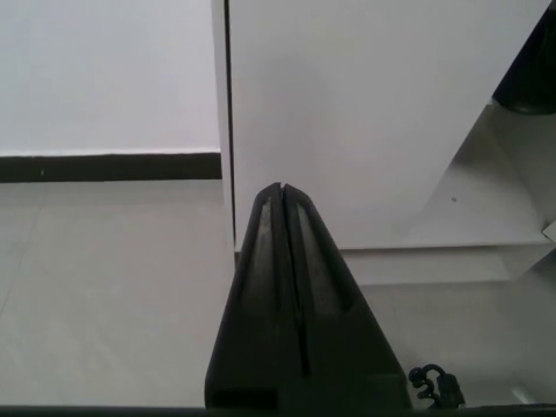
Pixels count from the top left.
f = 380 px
<question>What distance is point [477, 188] from the camera at?</question>
<answer>648 mm.</answer>
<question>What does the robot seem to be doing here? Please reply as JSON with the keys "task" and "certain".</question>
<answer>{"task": "unclear; the gripper is pointed toward white furniture", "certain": false}</answer>
<question>What's the distance from my viewpoint to point [121, 390]?</question>
<answer>549 mm.</answer>
<question>Does the floor at [56, 302] lie beyond 1000 mm of the camera?</question>
<answer>No.</answer>
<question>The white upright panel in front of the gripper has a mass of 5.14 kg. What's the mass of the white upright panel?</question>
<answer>The white upright panel has a mass of 5.14 kg.</answer>
<question>What distance is point [434, 269] from the camera at?</question>
<answer>708 mm.</answer>
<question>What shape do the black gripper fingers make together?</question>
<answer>A tapering, pointed wedge</answer>
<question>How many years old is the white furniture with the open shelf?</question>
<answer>I can't tell its age from this photo.</answer>
